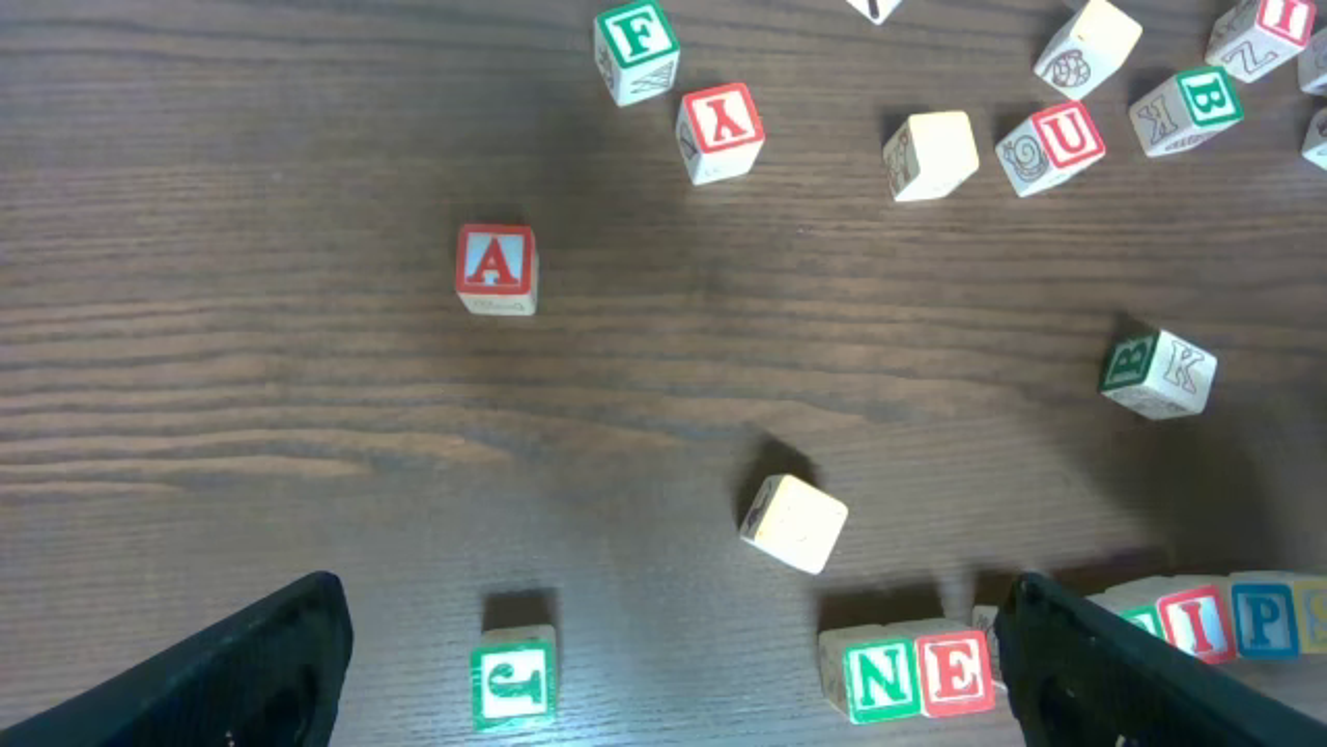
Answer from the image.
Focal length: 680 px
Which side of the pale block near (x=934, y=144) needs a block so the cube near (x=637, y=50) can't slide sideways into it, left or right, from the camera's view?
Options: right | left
left
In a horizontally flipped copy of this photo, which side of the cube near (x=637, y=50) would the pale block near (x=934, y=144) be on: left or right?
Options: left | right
left
